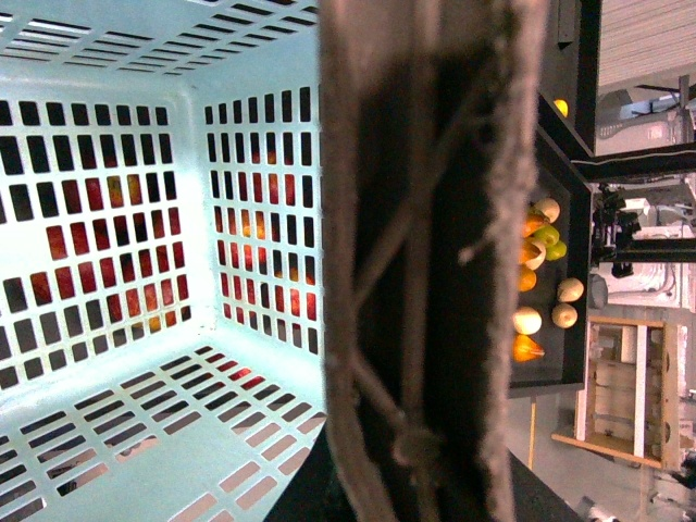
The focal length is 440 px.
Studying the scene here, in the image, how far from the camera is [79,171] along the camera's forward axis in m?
0.278

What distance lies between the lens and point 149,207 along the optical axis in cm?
31.5

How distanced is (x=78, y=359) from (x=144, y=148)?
15.4 cm

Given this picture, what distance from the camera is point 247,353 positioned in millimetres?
340

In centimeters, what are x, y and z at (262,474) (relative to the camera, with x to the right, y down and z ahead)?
(-4.7, 11.5, 23.9)

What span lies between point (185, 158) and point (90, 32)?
126mm

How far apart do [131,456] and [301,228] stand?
17.1 cm

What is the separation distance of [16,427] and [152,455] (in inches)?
3.85

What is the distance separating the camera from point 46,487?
0.764 feet

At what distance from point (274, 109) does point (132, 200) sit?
0.123 m

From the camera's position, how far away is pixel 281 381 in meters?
0.312

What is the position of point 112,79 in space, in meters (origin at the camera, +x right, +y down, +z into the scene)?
(-0.151, -0.120, 0.277)

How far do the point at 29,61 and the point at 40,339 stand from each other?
0.553ft

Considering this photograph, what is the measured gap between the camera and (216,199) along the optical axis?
0.333 meters

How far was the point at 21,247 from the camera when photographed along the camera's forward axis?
0.861 feet

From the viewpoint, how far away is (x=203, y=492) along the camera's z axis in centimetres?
23.1

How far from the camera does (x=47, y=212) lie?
27.6cm

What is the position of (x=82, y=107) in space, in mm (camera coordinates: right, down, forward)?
(-169, -102, 275)
